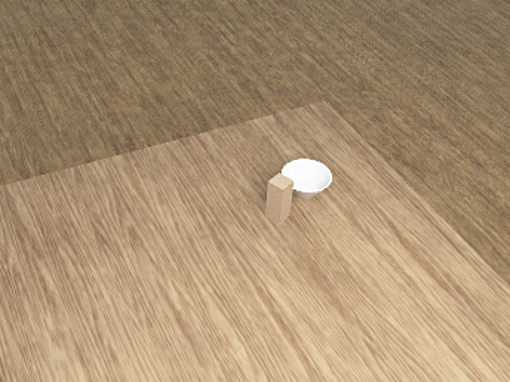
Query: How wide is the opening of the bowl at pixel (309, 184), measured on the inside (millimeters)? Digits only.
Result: 83
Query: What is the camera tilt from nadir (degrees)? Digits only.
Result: 48
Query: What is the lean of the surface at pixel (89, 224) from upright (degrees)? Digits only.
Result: 90
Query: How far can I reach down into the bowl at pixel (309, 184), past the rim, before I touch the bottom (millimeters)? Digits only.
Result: 32
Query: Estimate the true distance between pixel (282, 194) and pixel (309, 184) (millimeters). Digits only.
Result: 129
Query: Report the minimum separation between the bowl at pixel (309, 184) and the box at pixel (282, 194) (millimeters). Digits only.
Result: 24
